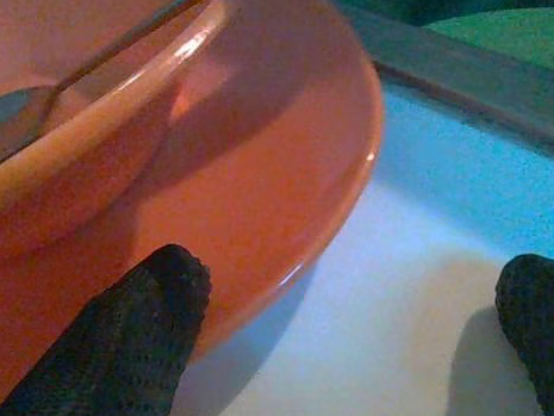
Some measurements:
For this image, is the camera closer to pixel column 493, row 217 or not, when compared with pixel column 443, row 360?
No.
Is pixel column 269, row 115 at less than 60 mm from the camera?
No.
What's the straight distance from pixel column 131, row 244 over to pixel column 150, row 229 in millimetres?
~6 mm.
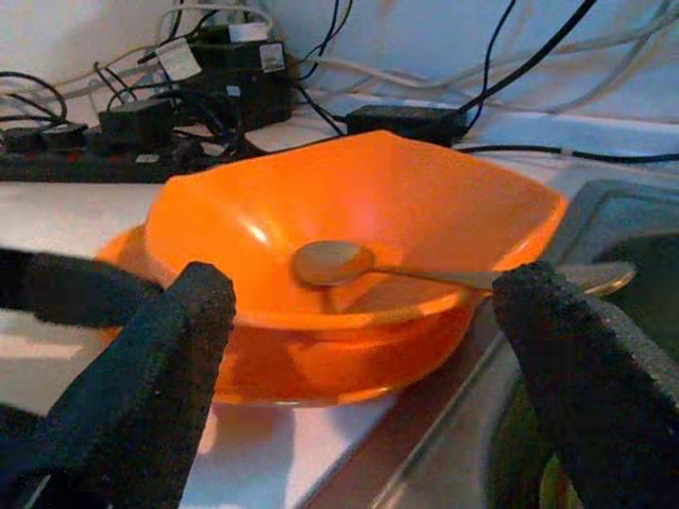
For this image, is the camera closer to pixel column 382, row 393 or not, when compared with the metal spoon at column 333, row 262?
Yes.
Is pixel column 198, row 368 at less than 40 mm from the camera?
No.
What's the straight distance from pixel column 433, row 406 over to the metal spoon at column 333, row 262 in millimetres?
~105 mm.
